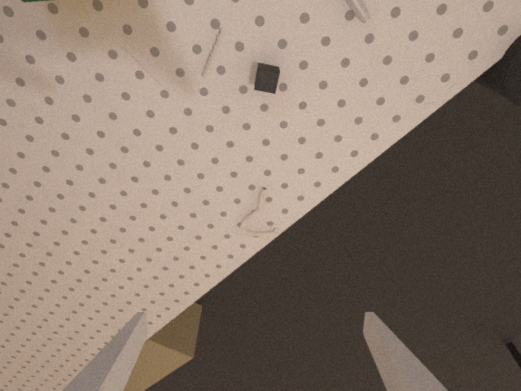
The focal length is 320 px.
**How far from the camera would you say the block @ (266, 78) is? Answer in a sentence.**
That's 34.0cm.

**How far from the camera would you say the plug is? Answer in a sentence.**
That's 31.4cm.

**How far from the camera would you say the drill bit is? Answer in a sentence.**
That's 34.6cm.

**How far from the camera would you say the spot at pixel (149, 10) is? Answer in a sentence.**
That's 32.4cm.

